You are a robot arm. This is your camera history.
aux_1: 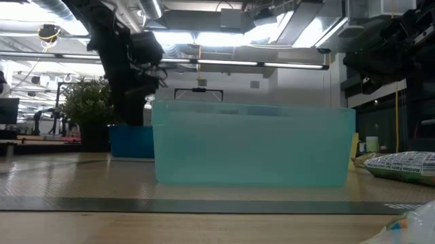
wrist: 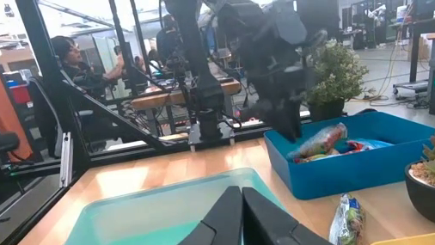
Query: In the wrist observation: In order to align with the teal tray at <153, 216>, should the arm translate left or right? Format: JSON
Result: {"result": "left"}
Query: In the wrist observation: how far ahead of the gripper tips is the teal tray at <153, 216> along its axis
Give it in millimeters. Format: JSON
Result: {"result_mm": 277}
